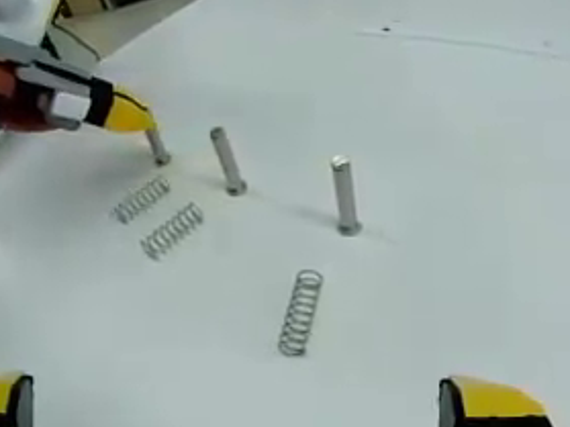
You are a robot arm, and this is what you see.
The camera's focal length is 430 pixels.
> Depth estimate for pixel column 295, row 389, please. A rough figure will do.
About 22 centimetres
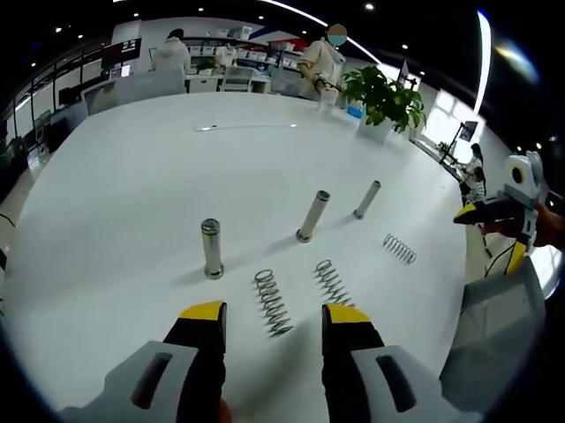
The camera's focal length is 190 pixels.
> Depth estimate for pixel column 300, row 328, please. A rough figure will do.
About 13 centimetres
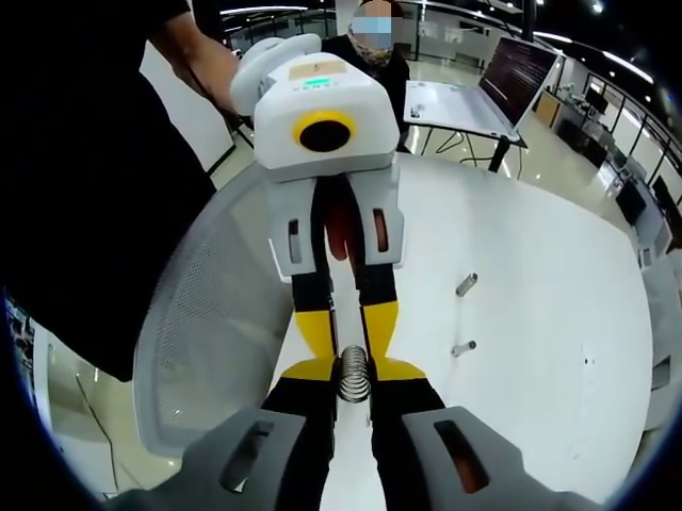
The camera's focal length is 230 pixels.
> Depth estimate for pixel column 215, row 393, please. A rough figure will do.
About 27 centimetres
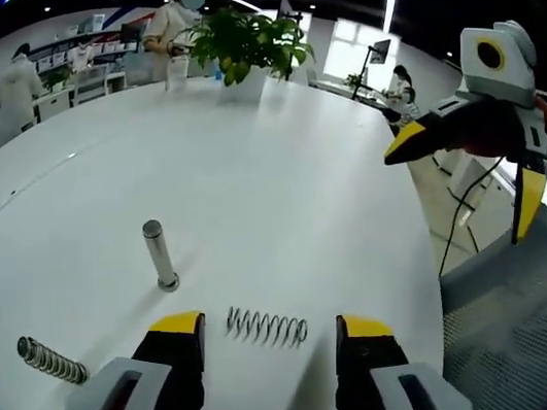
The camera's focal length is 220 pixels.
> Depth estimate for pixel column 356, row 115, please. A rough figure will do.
About 87 centimetres
